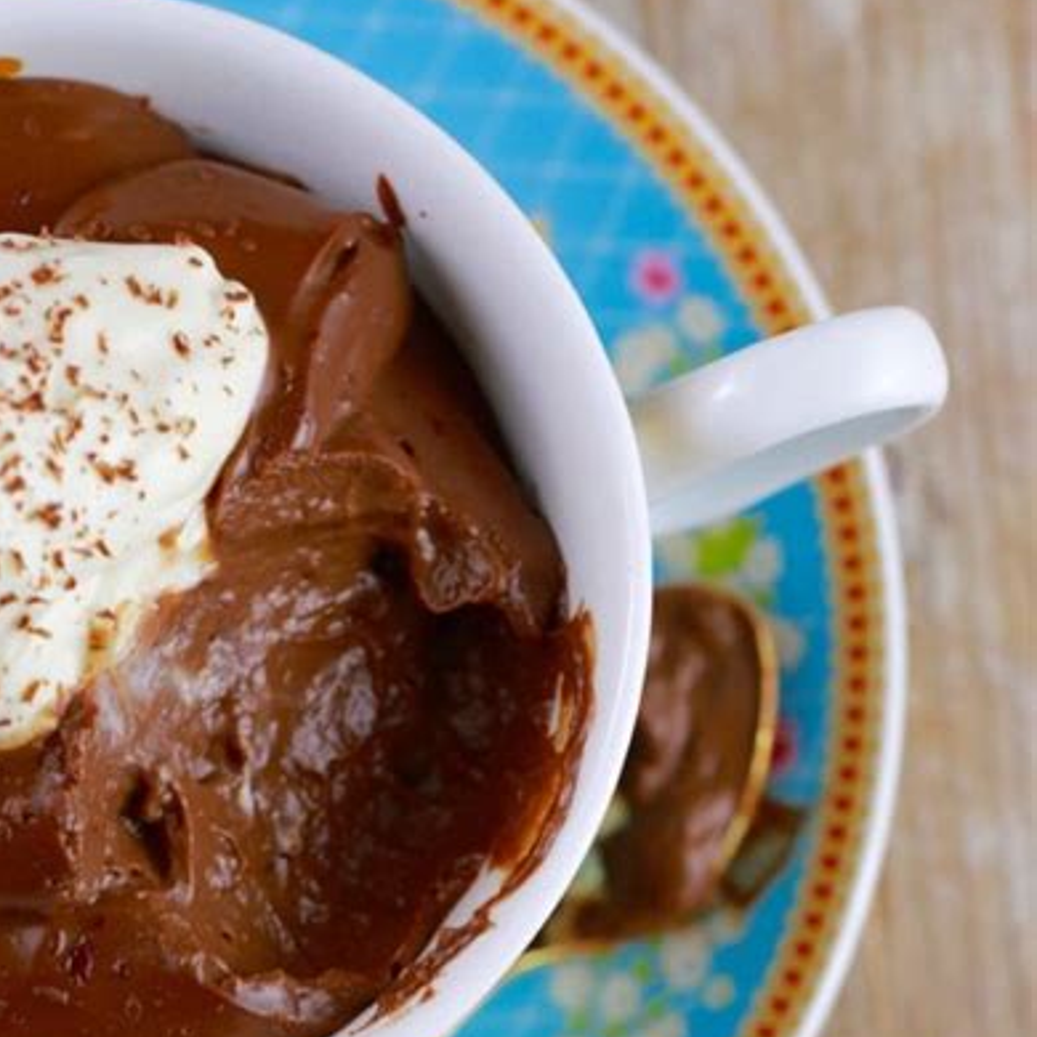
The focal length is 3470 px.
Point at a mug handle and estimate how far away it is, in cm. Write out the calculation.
Pixel: (783, 413)
Endpoints: (644, 474), (939, 344)
Apparent span = sqrt((939 - 644)^2 + (474 - 344)^2) = 322 px
True span: about 2.7 cm
Depth = focal length * true span / apparent span = 3470 * 2.7 / 322 = 29.1 cm
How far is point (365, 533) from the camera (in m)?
0.293
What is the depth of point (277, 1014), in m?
0.293
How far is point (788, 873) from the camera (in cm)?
34.6
